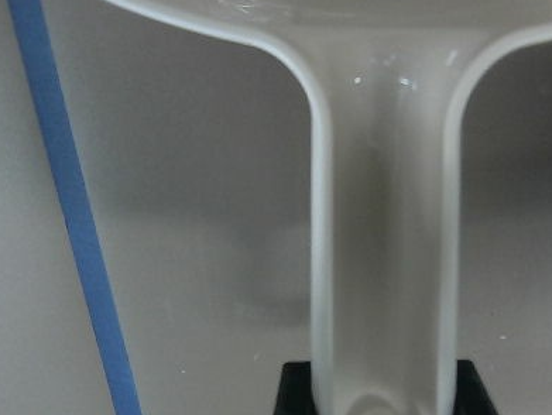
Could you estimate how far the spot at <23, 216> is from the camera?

It's about 228 mm away.

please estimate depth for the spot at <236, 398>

Approximately 245 mm.

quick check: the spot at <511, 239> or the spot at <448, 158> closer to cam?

The closer one is the spot at <448, 158>.

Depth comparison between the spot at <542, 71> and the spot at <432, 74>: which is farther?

It's the spot at <542, 71>.

